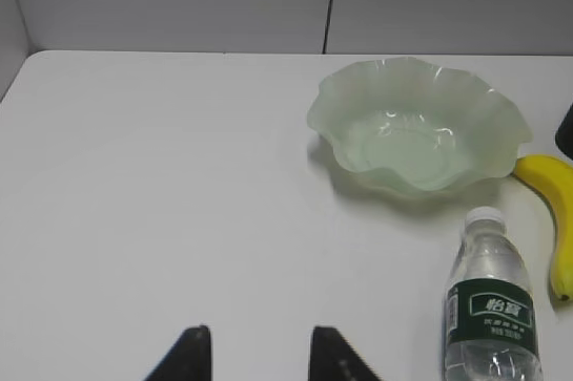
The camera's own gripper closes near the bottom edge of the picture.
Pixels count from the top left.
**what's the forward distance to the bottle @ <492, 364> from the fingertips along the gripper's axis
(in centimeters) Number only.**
18.5

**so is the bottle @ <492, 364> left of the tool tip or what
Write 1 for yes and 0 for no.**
0

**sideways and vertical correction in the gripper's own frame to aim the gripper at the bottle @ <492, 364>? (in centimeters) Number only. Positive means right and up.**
15.5, -13.0

